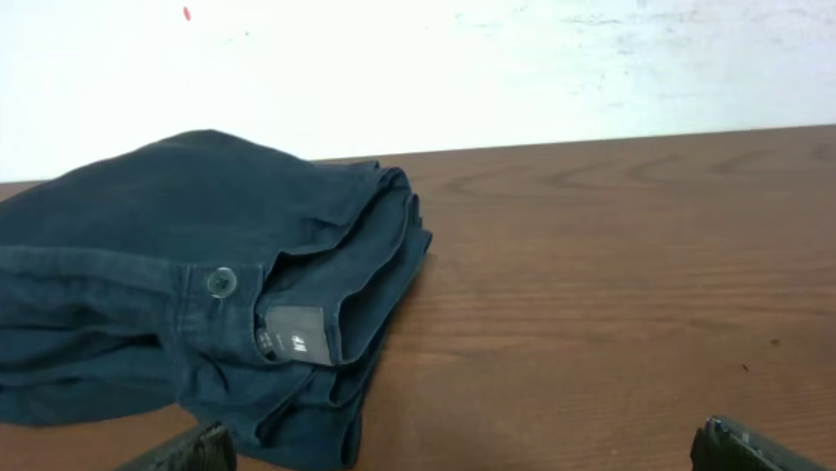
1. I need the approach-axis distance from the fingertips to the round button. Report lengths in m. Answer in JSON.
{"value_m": 0.150}
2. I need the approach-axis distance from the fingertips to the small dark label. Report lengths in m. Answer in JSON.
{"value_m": 0.134}
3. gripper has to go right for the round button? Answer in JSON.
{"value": false}
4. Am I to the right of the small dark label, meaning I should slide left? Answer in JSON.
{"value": true}
